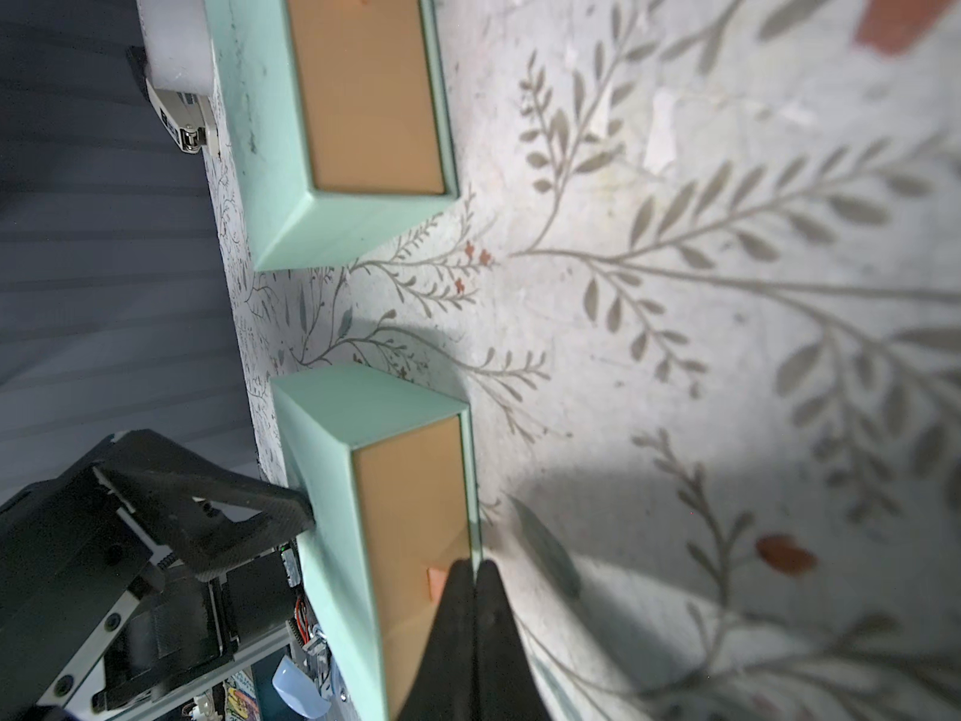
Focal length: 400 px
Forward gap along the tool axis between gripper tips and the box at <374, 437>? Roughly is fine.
2 centimeters
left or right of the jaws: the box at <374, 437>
left
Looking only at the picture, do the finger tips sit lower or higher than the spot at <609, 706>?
higher
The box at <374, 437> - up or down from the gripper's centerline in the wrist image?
up
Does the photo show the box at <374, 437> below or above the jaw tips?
above
